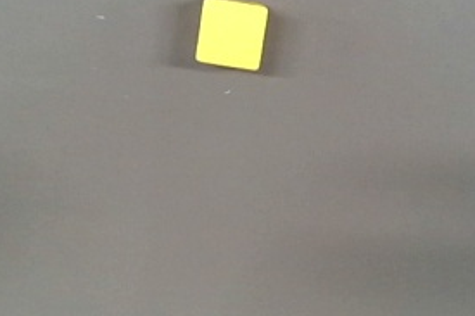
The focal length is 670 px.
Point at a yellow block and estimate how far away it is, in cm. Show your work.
Position in the image: (234, 26)
Edge pixels: (226, 67), (237, 0)
Size in pixels = √((237 − 226)² + (67 − 0)²) = 68 px
Physical size ≈ 5.1 cm
Depth = focal length × physical size / size in pixels = 670 × 5.1 / 68 = 50.2 cm
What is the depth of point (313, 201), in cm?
59.1
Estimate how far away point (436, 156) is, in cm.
58.2
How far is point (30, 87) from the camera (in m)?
0.57
